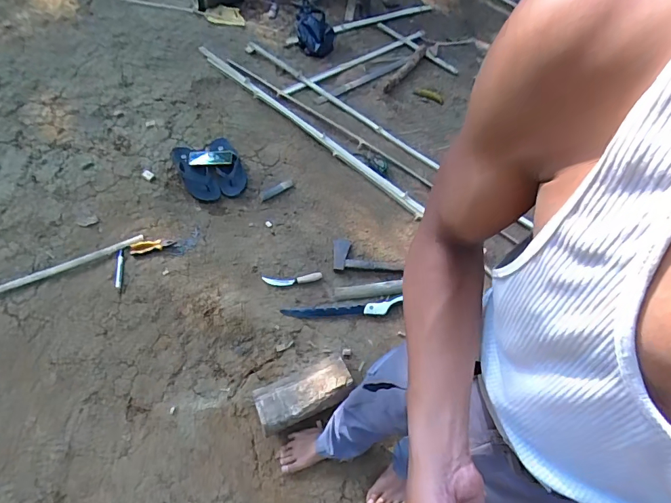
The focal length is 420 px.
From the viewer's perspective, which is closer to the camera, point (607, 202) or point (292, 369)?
point (607, 202)

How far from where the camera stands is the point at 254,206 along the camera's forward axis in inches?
63.33

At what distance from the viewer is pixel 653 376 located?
227 mm

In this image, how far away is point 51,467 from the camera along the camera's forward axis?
116.7 cm

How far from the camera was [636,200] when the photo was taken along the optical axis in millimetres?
204

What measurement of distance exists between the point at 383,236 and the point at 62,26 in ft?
6.719

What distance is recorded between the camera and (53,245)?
1484 mm

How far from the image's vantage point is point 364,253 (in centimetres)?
151.9

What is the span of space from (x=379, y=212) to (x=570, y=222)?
54.45 inches

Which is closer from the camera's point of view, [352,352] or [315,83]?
[352,352]

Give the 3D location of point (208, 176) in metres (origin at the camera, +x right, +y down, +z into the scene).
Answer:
(-0.493, -0.291, 1.616)

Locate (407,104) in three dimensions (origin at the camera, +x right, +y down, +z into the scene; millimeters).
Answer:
(326, -665, 1878)

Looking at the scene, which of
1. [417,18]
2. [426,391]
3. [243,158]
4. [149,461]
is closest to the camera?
[426,391]

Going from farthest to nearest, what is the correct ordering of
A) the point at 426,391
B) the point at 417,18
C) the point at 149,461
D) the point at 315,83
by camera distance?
the point at 417,18, the point at 315,83, the point at 149,461, the point at 426,391

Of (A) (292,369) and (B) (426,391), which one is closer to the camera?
(B) (426,391)

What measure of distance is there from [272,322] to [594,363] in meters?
1.202

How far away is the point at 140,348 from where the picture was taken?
1.340 meters

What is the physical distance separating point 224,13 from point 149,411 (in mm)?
1901

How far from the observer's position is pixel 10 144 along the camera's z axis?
1.714m

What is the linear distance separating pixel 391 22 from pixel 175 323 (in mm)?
1798

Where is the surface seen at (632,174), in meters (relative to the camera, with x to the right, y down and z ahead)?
(0.142, -0.037, 0.200)

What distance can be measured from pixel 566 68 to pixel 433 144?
169.9 cm

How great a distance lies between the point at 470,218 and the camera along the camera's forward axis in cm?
34.7
